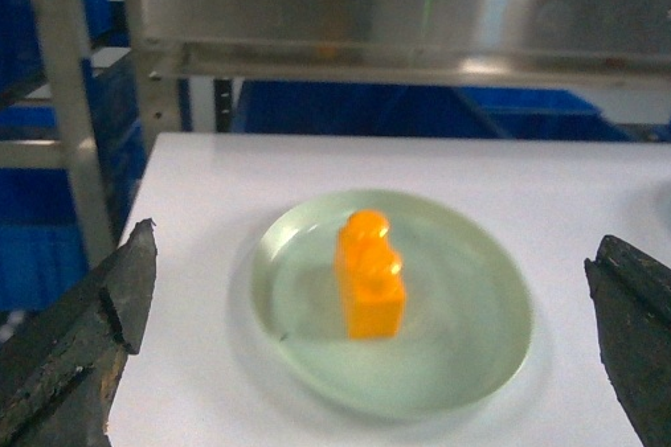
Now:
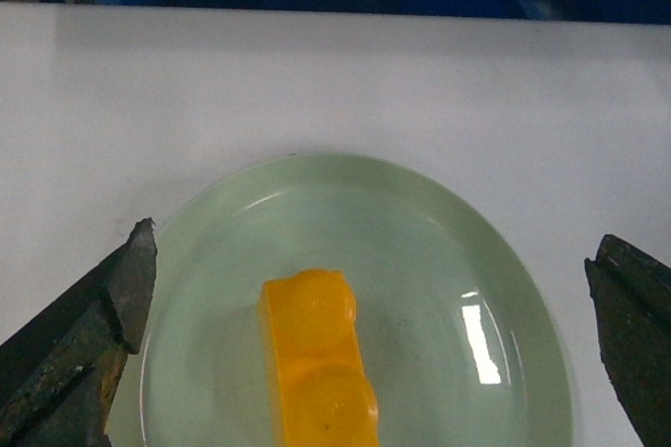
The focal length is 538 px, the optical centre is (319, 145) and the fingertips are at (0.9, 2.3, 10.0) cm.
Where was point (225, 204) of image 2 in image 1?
[315, 214]
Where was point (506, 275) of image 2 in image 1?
[493, 257]
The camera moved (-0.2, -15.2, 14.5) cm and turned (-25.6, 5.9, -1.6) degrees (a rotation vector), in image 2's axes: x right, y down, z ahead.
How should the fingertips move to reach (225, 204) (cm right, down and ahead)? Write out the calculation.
In image 1: (315, 214)
Lens distortion: small
Without the rotation = (315, 214) rotated by (25.6, -5.9, 1.6) degrees = (258, -34)
Shift in y = -34 - 204 = -238 px
Pixels from centre = -34 - 145 = -179 px
Depth = (focal length × move down - pixels from centre × move ahead) / shift = (538 × (-15.2) - (-179) × 14.5) / (-238) = (-8177.6 - (-2595.5)) / (-238) = -5582.1 / (-238) = 23.5 cm
Right of the camera = (x - centre x) × depth / focal length = (225 - 319) × 23.5 / 538 = -4.1 cm
Down from the camera = (y - centre y) × depth / focal length = (204 - 145) × 23.5 / 538 = 2.6 cm
From the fingertips = (right, down, depth) - fingertips = (-4.1, 2.6, 23.5) - (0.9, 2.3, 10.0) = (-5.0, 0.3, 13.5) cm
Is that point where the fingertips would close? no
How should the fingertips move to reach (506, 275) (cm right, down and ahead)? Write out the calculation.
In image 1: (493, 257)
Lens distortion: small
Without the rotation = (493, 257) rotated by (25.6, -5.9, 1.6) degrees = (434, 17)
Shift in y = 17 - 275 = -258 px
Pixels from centre = 17 - 145 = -128 px
Depth = (focal length × move down - pixels from centre × move ahead) / shift = (538 × (-15.2) - (-128) × 14.5) / (-258) = (-8177.6 - (-1856)) / (-258) = -6321.6 / (-258) = 24.5 cm
Right of the camera = (x - centre x) × depth / focal length = (506 - 319) × 24.5 / 538 = 8.5 cm
Down from the camera = (y - centre y) × depth / focal length = (275 - 145) × 24.5 / 538 = 5.9 cm
From the fingertips = (right, down, depth) - fingertips = (8.5, 5.9, 24.5) - (0.9, 2.3, 10.0) = (7.6, 3.6, 14.5) cm
Is that point where the fingertips would close? no
